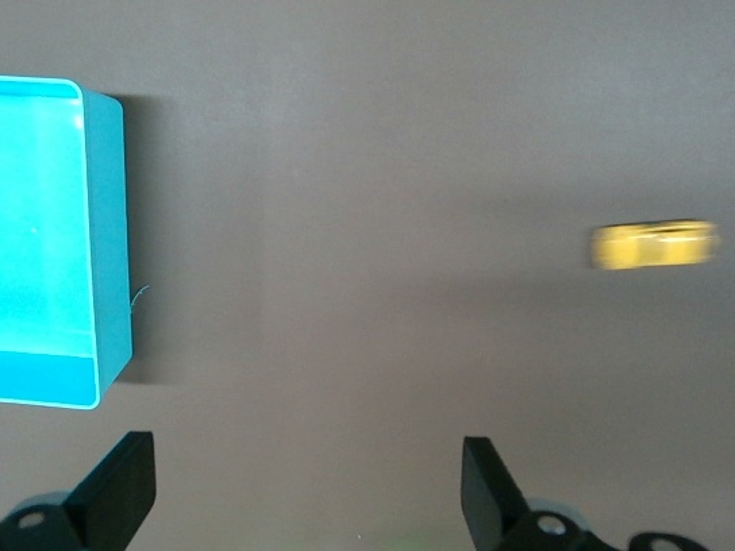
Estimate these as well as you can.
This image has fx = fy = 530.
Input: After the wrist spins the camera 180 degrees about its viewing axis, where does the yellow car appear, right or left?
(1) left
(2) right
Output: (1)
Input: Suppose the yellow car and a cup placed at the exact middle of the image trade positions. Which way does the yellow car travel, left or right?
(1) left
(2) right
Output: (1)
